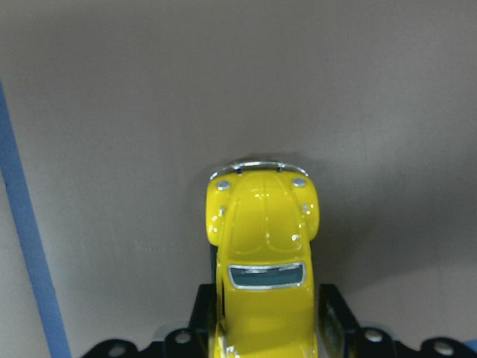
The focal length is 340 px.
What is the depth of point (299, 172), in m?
0.168
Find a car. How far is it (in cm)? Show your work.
Pixel: (262, 210)
Edges: (215, 259), (311, 259)
Span in the image = 311 - 215 = 96 px
Physical span: about 4.0 cm
Depth = focal length * physical span / span in the image = 340 * 4.0 / 96 = 14.2 cm
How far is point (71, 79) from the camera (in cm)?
16.1
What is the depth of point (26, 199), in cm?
16.8
